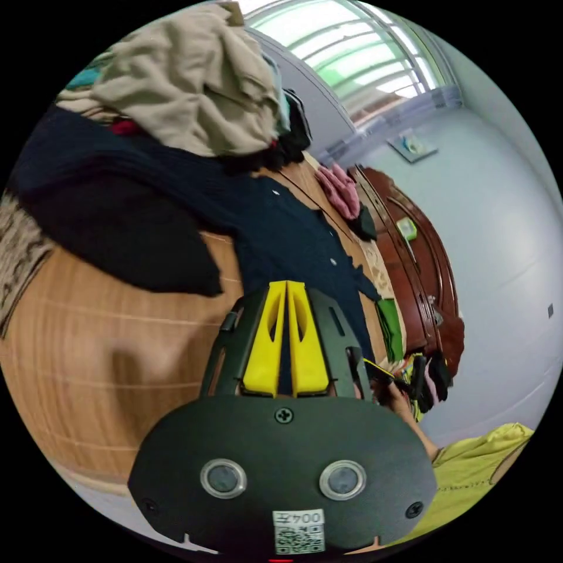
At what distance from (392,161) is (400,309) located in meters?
2.10

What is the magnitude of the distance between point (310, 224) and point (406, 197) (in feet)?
5.71

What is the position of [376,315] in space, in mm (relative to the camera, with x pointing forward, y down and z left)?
(922, 174, -578)

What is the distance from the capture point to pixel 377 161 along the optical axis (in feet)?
5.73

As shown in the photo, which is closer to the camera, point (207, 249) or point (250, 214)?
point (207, 249)

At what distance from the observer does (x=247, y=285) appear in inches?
11.10

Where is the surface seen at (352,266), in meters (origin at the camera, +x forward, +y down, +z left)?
(0.817, -0.106, -0.362)

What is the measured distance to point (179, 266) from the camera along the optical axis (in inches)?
7.07

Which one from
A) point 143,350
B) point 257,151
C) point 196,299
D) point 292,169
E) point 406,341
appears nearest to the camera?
point 143,350

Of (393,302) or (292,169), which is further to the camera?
(393,302)

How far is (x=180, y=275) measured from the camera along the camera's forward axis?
7.13 inches

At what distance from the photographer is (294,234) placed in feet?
1.55

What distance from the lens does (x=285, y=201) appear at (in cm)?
51.6

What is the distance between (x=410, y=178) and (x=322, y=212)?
195.7 centimetres

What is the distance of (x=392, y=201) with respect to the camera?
1501 millimetres

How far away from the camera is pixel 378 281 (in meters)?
1.21

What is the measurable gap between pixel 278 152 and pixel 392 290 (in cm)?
127.5

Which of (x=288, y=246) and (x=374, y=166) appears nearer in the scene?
(x=288, y=246)

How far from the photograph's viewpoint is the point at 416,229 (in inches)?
51.79

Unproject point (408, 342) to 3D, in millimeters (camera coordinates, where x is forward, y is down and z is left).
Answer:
(1066, 449, -1010)

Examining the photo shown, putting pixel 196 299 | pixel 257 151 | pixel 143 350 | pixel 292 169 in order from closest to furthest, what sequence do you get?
pixel 143 350
pixel 196 299
pixel 257 151
pixel 292 169

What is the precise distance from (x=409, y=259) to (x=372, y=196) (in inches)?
33.53

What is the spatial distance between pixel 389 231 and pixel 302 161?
1.08 metres
